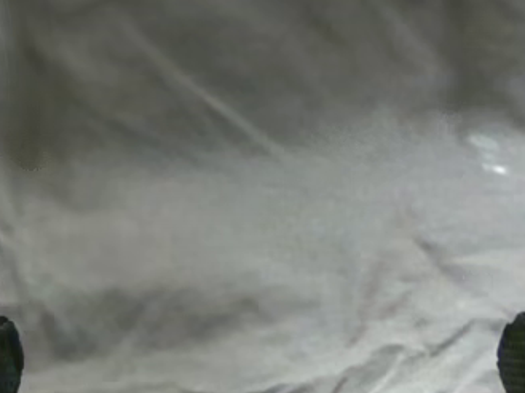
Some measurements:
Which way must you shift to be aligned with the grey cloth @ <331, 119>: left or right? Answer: Easy: right.
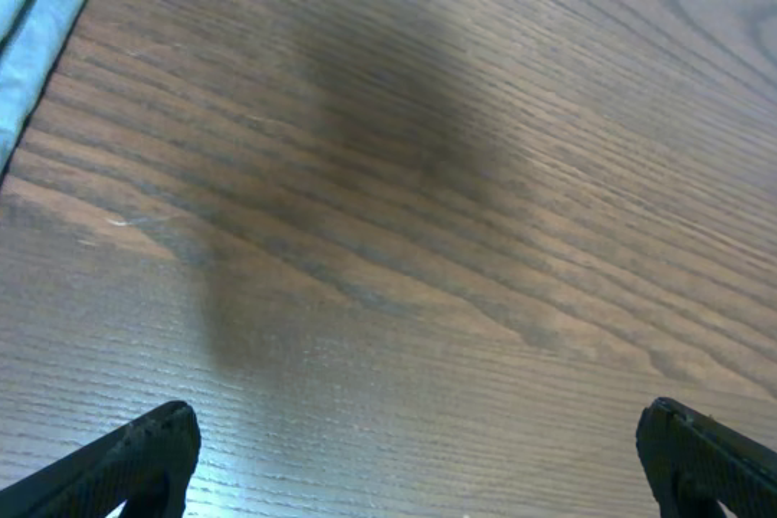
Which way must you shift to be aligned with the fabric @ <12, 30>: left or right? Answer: Easy: left.
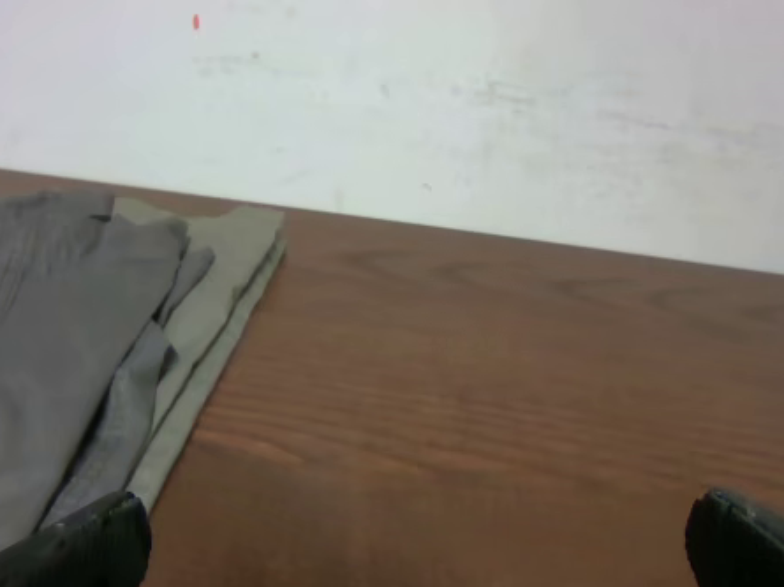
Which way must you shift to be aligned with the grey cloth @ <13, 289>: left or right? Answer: Easy: left.
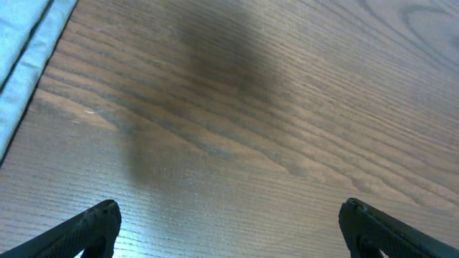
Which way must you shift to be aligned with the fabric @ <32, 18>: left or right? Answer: Easy: left.
